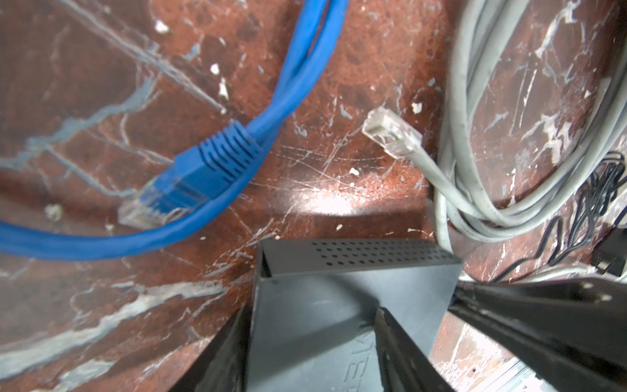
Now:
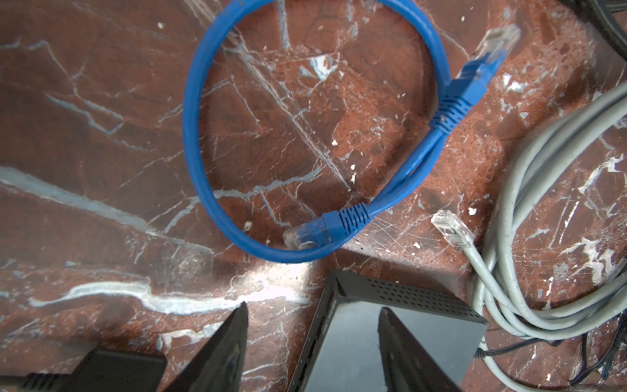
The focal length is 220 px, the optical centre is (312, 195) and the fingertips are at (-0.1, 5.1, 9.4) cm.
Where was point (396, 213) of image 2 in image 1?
[313, 133]
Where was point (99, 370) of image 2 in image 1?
out of view
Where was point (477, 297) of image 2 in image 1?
[439, 213]
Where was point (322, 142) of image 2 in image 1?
[134, 28]
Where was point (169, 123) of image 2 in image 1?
out of view
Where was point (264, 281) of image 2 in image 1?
[134, 286]
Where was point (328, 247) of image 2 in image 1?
[211, 207]
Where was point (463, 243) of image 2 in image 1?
[409, 149]
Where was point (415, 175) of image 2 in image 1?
[312, 54]
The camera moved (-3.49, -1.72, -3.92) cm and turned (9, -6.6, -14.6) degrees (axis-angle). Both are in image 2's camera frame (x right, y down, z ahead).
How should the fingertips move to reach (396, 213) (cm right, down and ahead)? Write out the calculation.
Same point in image 1: (313, 133)
Lens distortion: small
Without the rotation = (313, 133) rotated by (-9, 6.6, 14.6) degrees = (349, 174)
Parallax in x = 349 - 396 = -47 px
Pixels from centre = 349 - 312 = 37 px
Depth = (focal length * move right - pixels from centre * move ahead) / parallax = (220 * (-3.49) - 37 * (-3.92)) / (-47) = (-767.8 - (-145.04)) / (-47) = -622.76 / (-47) = 13.3 cm
Right of the camera = (x - centre x) * depth / focal length = (396 - 312) * 13.3 / 220 = 5.1 cm
Down from the camera = (y - centre y) * depth / focal length = (213 - 195) * 13.3 / 220 = 1.1 cm
From the fingertips = (right, down, depth) - fingertips = (5.1, 1.1, 13.3) - (-0.1, 5.1, 9.4) = (5.2, -4.0, 3.9) cm
Would the fingertips close on that exact spot? no
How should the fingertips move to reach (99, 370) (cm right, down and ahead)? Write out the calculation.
Same point in image 1: out of view, so can't triangulate
Depth by eye: about 9.8 cm
Right of the camera: about -9.6 cm
Down from the camera: about 7.4 cm
From the fingertips = (right, down, depth) - fingertips = (-9.6, 7.4, 9.8) - (-0.1, 5.1, 9.4) = (-9.5, 2.3, 0.4) cm
Would the fingertips close on that exact spot? no
